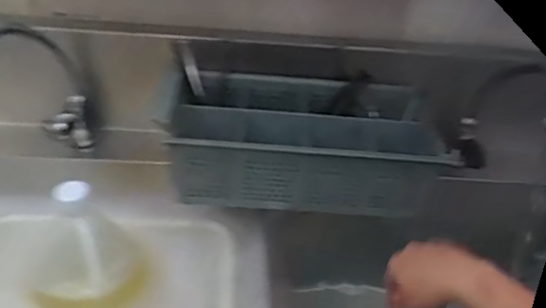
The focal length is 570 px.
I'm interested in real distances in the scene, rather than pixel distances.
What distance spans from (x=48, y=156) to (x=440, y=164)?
58.2 centimetres

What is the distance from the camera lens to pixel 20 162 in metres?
0.88

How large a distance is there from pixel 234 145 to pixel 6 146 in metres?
0.38

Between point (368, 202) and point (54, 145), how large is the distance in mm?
481

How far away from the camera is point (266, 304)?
83.8cm

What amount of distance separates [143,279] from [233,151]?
0.679 feet

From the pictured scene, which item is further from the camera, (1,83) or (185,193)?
(1,83)

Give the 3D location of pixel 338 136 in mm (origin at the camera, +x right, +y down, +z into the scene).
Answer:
(93, -25, 823)

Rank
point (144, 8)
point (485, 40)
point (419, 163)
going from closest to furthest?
point (419, 163), point (485, 40), point (144, 8)

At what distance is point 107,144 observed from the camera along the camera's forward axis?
916 mm

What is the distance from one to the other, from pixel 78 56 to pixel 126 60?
0.07 m

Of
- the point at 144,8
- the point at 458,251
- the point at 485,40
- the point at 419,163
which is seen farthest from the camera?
the point at 144,8

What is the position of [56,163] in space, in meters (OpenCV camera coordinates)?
(-0.334, 0.015, 0.887)

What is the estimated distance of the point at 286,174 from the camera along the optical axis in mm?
776

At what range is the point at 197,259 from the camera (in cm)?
86.6

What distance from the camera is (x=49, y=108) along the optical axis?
962 mm

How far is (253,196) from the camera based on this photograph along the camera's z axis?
80.8 centimetres

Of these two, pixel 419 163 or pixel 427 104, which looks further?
pixel 427 104

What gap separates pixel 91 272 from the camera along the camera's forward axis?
0.74m

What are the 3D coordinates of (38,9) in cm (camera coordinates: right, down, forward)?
(-37.2, -23.0, 91.4)

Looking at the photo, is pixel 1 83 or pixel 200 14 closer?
pixel 1 83

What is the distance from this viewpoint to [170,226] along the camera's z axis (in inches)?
35.78

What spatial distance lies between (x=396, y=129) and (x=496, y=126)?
0.601 feet
